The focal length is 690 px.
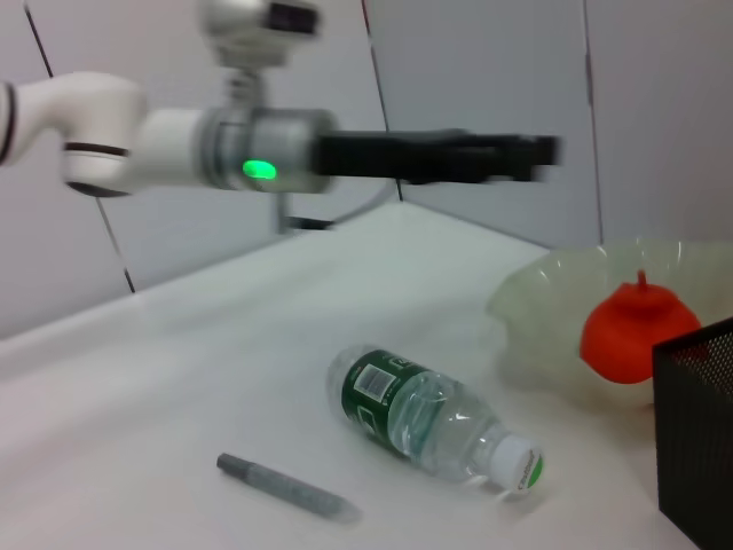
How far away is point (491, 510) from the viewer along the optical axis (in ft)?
1.39

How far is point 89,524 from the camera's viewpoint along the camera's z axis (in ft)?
1.60

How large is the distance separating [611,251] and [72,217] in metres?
0.62

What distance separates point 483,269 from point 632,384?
0.29 m

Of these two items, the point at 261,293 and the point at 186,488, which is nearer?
the point at 186,488

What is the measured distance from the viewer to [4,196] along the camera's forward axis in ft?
2.62

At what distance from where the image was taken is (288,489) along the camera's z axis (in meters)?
0.47

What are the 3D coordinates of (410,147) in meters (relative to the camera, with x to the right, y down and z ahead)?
(0.024, -0.087, 0.466)

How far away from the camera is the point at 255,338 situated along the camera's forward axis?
0.70 meters

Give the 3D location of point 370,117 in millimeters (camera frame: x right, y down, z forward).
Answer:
(-5, -224, 977)

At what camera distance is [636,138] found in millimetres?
605

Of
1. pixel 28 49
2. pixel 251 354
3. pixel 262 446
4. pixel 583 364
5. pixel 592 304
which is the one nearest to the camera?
pixel 583 364

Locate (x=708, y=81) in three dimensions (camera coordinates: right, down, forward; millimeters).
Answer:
(251, -146, 525)

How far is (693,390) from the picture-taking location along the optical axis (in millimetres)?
333

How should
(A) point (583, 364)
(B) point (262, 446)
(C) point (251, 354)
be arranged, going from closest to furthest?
(A) point (583, 364) → (B) point (262, 446) → (C) point (251, 354)

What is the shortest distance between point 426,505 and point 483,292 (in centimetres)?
30.1

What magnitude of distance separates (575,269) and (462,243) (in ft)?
0.78

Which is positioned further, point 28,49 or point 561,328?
point 28,49

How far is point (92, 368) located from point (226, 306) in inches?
6.12

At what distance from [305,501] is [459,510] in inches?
3.97

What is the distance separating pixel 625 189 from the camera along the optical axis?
63.6cm

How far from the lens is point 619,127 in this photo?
0.62m

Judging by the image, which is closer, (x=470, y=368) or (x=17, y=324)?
(x=470, y=368)
